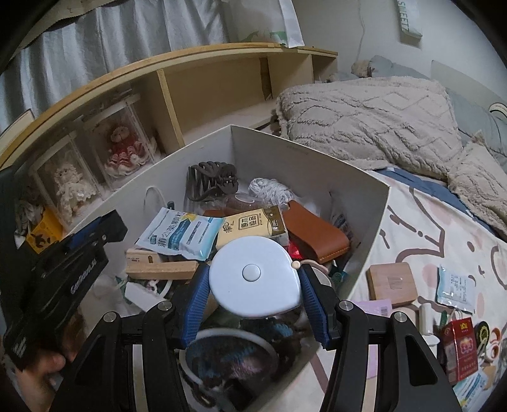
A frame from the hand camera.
Which sits further from the lens, the white disc at (254,280) or the white box at (312,173)? white box
Is the white disc at (254,280) small enough across to fit a 30 mm opening? No.
Can you tell how far the blue-white packet at (189,235) is from the camera? Answer in millimeters. No need to be exact. Leave out the unit. 205
